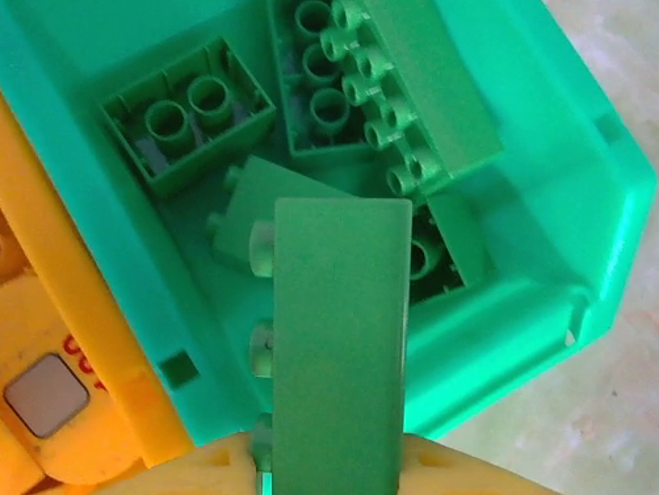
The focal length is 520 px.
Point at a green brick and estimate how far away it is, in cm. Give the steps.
Position in the image: (339, 335)
Edges: (273, 388), (403, 391)
Span in the image = √((403 - 273)² + (391 - 388)²) = 130 px
Actual span ≈ 1.8 cm
Depth = focal length · actual span / span in the image = 520 · 1.8 / 130 = 7.2 cm
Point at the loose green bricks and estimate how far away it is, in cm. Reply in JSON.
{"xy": [404, 86], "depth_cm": 14.0}
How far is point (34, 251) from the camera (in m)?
0.107
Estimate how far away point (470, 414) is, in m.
0.156
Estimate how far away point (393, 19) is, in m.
0.142
